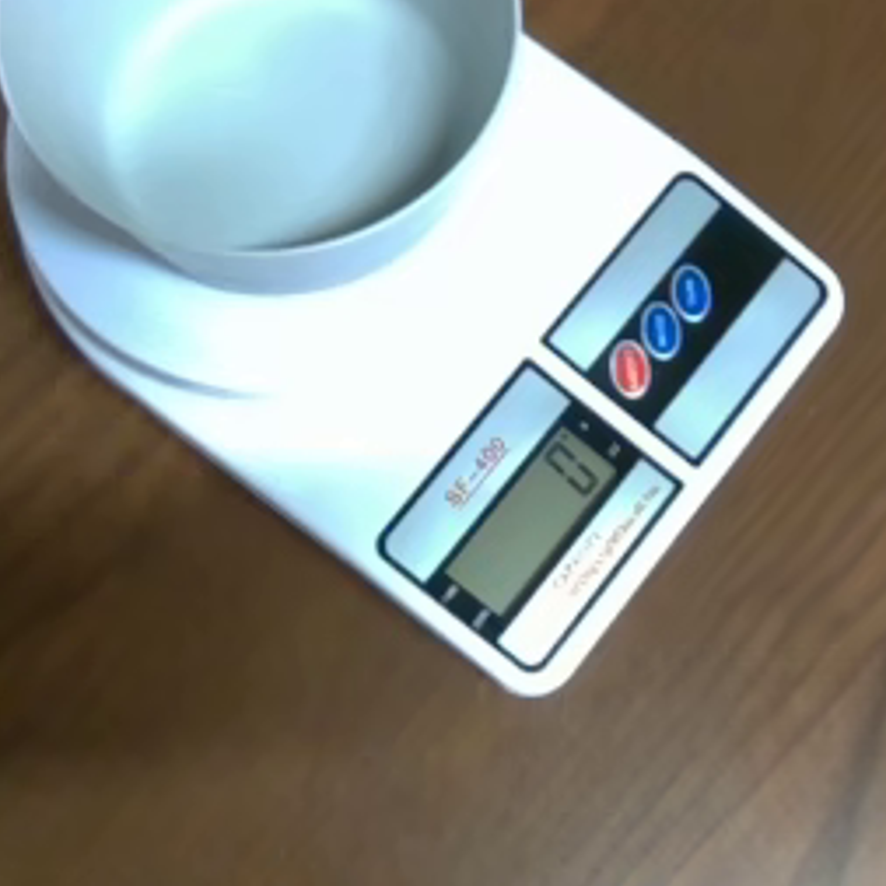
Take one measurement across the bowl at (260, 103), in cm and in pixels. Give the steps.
Real span ~ 10.8 cm
Edge pixels: (12, 133), (481, 133)
Span in pixels = 481 - 12 = 469 px
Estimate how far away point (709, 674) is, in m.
0.320
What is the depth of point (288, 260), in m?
0.251
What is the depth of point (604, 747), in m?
0.314
